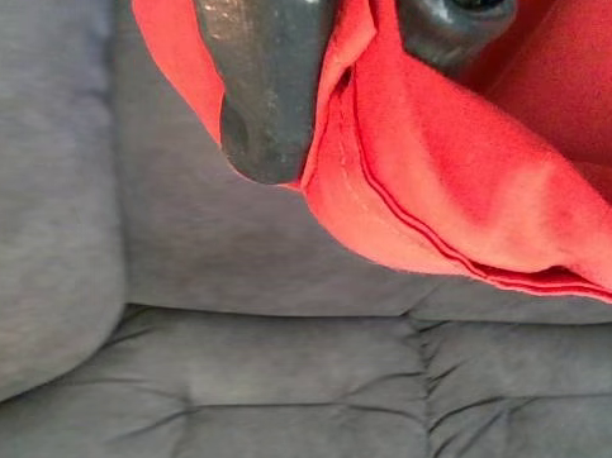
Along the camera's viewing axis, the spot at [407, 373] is 835mm out.
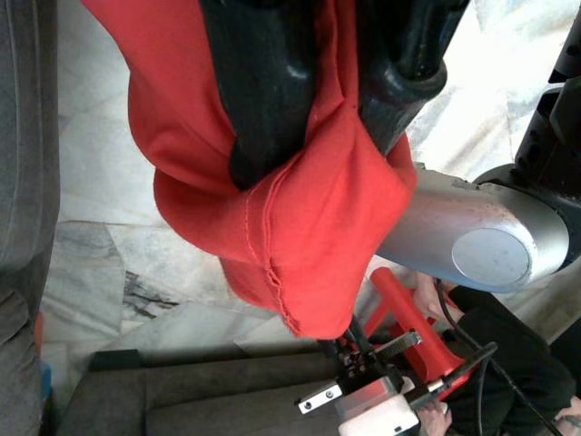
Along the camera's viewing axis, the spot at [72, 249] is 884mm out.
